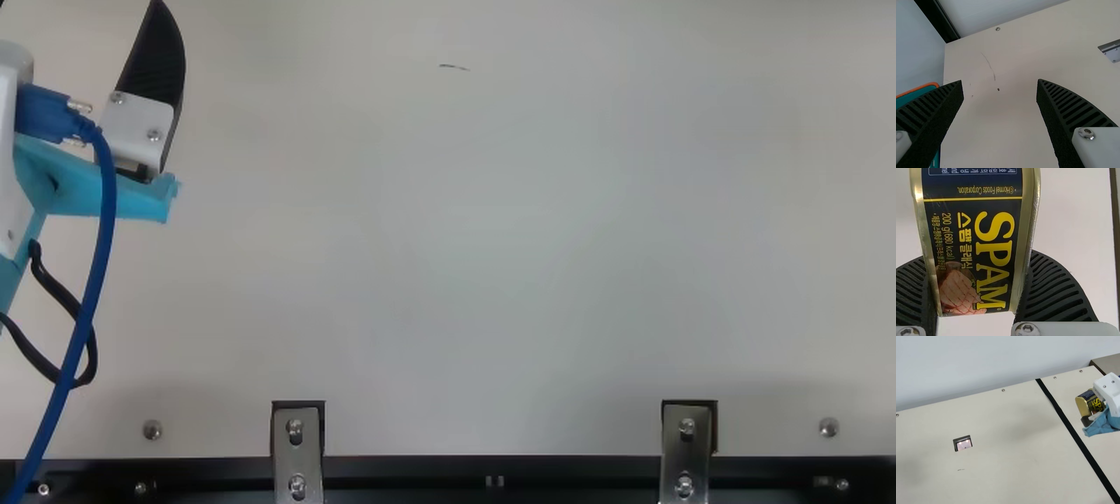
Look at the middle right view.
Query: What's the depth to the can at column 975, row 227?
Result: 3.2 inches
Query: Give me the depth of pixel column 1108, row 317.
Result: 14.1 inches
Query: Of the two, pixel column 970, row 274 and pixel column 1002, row 320, which one is farther back?
Result: pixel column 1002, row 320
Query: Say the depth of pixel column 1074, row 199.
Result: 14.4 inches
Query: Pixel column 1044, row 173 or pixel column 952, row 274: which one is farther away from the camera?
Result: pixel column 1044, row 173
Query: Does pixel column 1019, row 276 fall at a range of less than 2.7 inches from the camera? Write 1 for yes and 0 for no.
Result: 0
Query: distance from pixel column 1019, row 276 to the can at column 975, row 227?
Result: 1.3 inches
Query: I'd like to know the distance between pixel column 1108, row 317 and pixel column 1002, row 320.
Result: 7.5 inches
